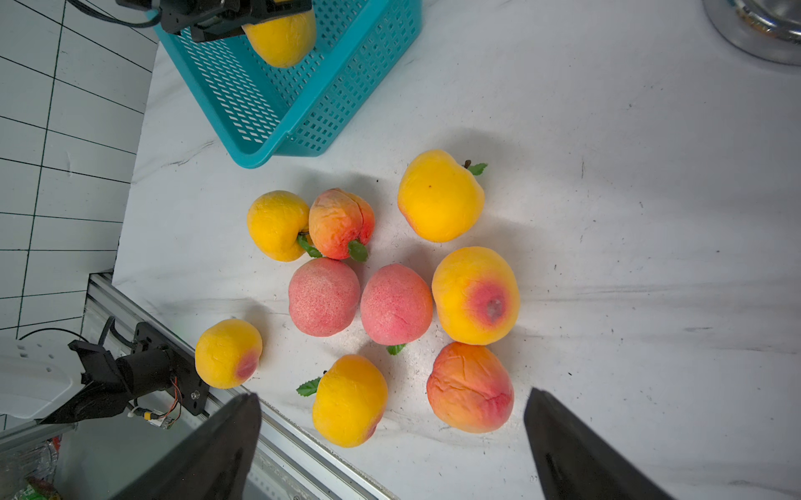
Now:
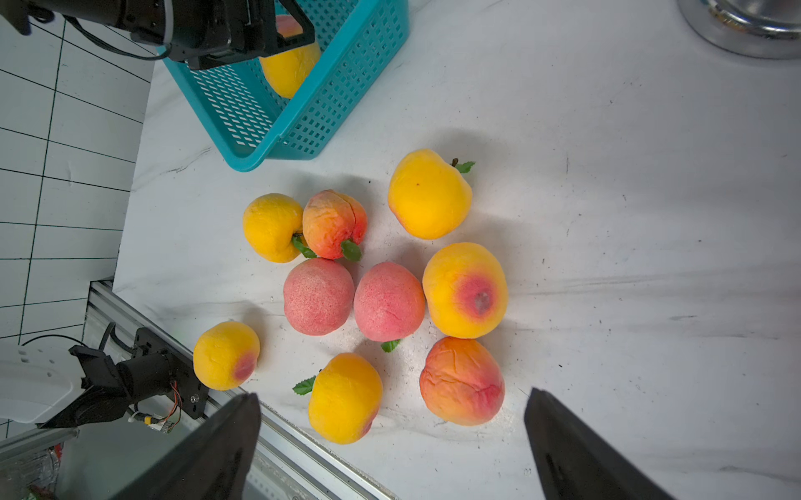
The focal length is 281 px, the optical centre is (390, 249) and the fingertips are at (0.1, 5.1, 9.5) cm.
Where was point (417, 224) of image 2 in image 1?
[428, 226]
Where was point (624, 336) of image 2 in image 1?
[637, 346]
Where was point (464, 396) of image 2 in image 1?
[474, 404]
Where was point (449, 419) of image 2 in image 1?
[456, 425]
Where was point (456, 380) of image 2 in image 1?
[465, 387]
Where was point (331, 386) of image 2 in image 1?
[336, 389]
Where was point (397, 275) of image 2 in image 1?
[406, 278]
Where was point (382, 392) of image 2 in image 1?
[387, 395]
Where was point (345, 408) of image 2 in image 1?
[350, 412]
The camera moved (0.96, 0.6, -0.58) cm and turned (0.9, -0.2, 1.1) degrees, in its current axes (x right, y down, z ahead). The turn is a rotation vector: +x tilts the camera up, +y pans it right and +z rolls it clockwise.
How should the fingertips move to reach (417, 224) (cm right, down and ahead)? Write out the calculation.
In image 1: (428, 226)
Lens distortion: small
Without the rotation = (428, 226) rotated by (-0.9, 0.2, -1.1) degrees = (429, 230)
Disparity in x = 429 − 417 = 12 px
Pixels from centre = 429 − 390 = 39 px
Depth = (focal length × move right − pixels from centre × move ahead) ÷ disparity = (281 × 0.96 − 39 × (-0.58)) ÷ 12 = (269.76 − (-22.62)) ÷ 12 = 292.38 ÷ 12 = 24.4 cm
Right of the camera = (x − centre x) × depth ÷ focal length = (417 − 390) × 24.4 ÷ 281 = 2.3 cm
Down from the camera = (y − centre y) × depth ÷ focal length = (224 − 249) × 24.4 ÷ 281 = -2.2 cm
Offset = (right, down, depth) − fingertips = (2.3, -2.2, 24.4) − (0.1, 5.1, 9.5) = (2.2, -7.3, 14.9) cm
If I closed now, would that point be between the fingertips? no
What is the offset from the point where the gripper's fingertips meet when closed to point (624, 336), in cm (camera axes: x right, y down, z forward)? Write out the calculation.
In image 1: (637, 346)
Lens distortion: small
Without the rotation = (637, 346) rotated by (-0.9, 0.2, -1.1) degrees = (642, 346)
Disparity in x = 642 − 624 = 18 px
Pixels from centre = 642 − 390 = 252 px
Depth = (focal length × move right − pixels from centre × move ahead) ÷ disparity = (281 × 0.96 − 252 × (-0.58)) ÷ 18 = (269.76 − (-146.16)) ÷ 18 = 415.92 ÷ 18 = 23.1 cm
Right of the camera ≈ 19.4 cm
Down from the camera ≈ 6.7 cm
Offset = (right, down, depth) − fingertips = (19.4, 6.7, 23.1) − (0.1, 5.1, 9.5) = (19.3, 1.6, 13.6) cm
If I closed now, would that point be between the fingertips? no
